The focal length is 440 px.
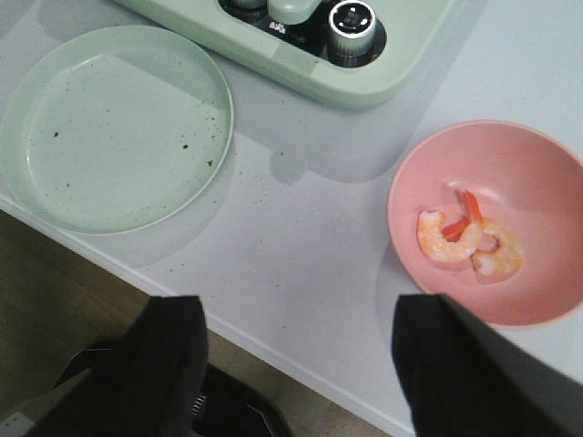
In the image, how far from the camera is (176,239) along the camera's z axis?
1.107 feet

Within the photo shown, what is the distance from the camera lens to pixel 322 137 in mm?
362

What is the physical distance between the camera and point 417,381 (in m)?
0.091

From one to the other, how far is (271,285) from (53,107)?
0.784 ft

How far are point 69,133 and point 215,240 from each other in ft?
0.508

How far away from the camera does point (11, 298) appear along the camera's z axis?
1.228m

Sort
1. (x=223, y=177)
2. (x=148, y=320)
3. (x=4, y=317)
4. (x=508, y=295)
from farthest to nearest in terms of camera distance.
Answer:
(x=4, y=317) → (x=223, y=177) → (x=508, y=295) → (x=148, y=320)

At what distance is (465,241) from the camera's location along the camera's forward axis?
1.019 ft

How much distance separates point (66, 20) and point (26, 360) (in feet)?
3.505

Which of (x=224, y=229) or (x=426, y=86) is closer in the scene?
(x=224, y=229)

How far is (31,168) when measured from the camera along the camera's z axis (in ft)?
1.177

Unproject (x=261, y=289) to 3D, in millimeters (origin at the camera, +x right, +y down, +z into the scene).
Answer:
(-24, 58, 324)

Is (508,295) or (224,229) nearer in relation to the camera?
(508,295)

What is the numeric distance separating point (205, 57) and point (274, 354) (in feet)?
0.785

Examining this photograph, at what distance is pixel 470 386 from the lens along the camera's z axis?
78mm

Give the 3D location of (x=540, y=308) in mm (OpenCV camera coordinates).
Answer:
(146, 59, 268)

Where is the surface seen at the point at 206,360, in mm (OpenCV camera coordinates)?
(-22, 38, 113)

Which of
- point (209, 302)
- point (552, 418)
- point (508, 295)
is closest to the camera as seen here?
point (552, 418)

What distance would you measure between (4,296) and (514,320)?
4.423 feet

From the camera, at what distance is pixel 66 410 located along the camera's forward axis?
7.4cm

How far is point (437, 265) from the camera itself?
0.311 meters

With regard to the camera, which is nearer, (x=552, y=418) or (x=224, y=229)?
(x=552, y=418)

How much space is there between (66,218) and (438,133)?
0.279 metres
